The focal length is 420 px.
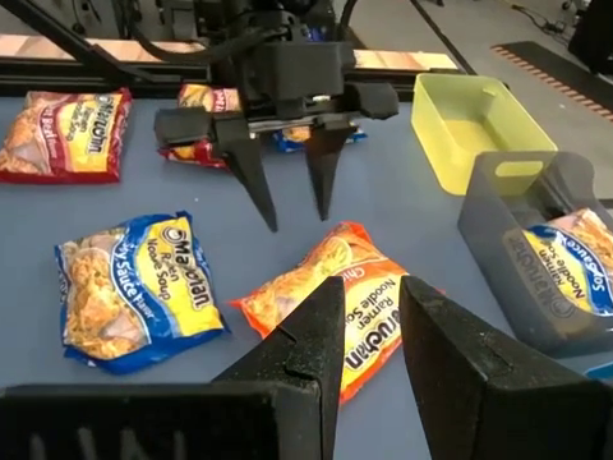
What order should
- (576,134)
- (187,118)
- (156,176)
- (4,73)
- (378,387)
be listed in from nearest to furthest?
1. (187,118)
2. (378,387)
3. (156,176)
4. (4,73)
5. (576,134)

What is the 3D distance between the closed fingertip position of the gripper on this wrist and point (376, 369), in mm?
215

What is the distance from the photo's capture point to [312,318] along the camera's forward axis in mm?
80

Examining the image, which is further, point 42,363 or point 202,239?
point 202,239

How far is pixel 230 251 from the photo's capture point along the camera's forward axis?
397mm

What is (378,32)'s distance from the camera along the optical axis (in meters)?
3.023

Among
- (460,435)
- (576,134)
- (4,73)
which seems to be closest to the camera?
(460,435)

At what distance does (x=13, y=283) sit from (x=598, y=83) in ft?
11.375

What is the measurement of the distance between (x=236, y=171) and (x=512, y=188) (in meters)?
0.329

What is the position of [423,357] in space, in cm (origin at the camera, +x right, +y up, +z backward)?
(2.5, -2.7, -8.6)

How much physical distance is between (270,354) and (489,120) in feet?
1.949

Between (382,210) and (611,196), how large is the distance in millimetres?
1977

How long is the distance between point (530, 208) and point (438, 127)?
5.69 inches

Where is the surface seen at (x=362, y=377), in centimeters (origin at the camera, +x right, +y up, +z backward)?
(4.0, -10.5, -29.4)

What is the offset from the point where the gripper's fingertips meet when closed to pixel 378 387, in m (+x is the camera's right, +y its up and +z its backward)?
(0.035, -0.101, -0.203)

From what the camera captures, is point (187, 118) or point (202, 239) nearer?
point (187, 118)

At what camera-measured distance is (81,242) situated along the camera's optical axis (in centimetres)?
35.7

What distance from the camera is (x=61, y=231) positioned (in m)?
0.399

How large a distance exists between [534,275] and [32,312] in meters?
0.398

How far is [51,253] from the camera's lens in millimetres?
381

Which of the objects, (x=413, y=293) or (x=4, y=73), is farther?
(x=4, y=73)

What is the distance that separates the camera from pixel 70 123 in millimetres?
452

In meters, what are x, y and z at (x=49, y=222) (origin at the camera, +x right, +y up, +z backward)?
(-0.239, 0.007, -0.406)

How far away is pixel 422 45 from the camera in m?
2.943

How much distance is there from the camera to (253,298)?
326 millimetres

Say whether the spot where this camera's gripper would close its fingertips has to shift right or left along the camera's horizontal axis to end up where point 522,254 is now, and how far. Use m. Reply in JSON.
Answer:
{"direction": "right", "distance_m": 0.162}

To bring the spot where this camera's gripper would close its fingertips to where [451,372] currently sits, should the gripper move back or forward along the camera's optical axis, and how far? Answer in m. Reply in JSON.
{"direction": "back", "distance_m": 0.037}
